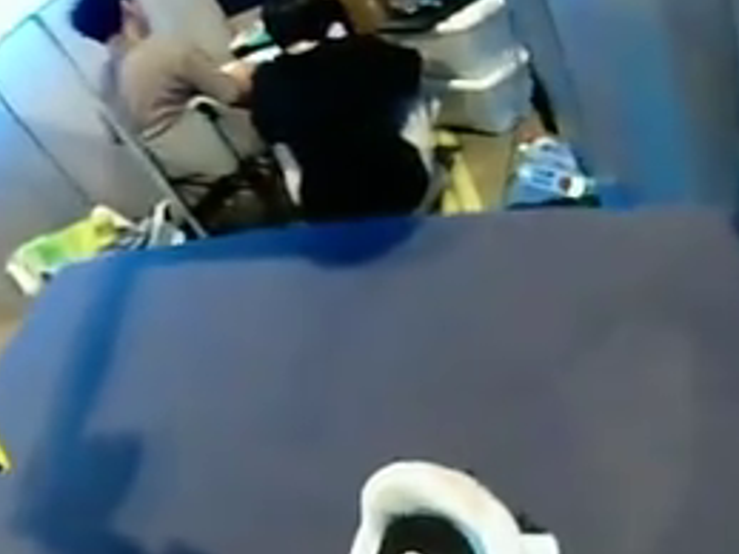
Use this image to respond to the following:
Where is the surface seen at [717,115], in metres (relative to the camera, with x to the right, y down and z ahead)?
(0.434, -0.231, 0.669)

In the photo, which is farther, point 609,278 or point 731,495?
point 609,278

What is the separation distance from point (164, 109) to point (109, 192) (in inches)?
17.56

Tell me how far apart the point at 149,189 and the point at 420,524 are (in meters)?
2.16

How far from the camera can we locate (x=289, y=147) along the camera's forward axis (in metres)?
1.76

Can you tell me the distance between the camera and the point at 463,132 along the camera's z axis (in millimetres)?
2259

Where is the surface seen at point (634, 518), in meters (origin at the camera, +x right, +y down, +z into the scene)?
(0.148, 0.129, 0.293)

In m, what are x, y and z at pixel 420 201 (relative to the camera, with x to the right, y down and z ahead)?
(0.150, -0.228, 1.798)

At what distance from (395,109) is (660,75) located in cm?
113.8

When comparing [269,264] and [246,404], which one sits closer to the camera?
[246,404]

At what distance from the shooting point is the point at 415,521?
0.25 metres

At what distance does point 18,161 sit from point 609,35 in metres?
1.94

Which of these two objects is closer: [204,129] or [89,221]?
[89,221]

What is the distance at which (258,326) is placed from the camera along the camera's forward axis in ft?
1.86

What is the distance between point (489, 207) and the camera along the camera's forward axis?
1.85 meters

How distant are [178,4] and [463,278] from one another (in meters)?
2.35

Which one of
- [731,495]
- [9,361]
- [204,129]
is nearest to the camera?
[731,495]

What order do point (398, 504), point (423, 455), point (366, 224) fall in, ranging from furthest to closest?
point (366, 224)
point (423, 455)
point (398, 504)

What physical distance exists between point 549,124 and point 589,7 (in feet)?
2.25

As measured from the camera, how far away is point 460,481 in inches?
9.64

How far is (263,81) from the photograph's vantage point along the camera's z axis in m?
1.67

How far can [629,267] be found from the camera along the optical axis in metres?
0.43

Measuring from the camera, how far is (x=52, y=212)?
199.2cm
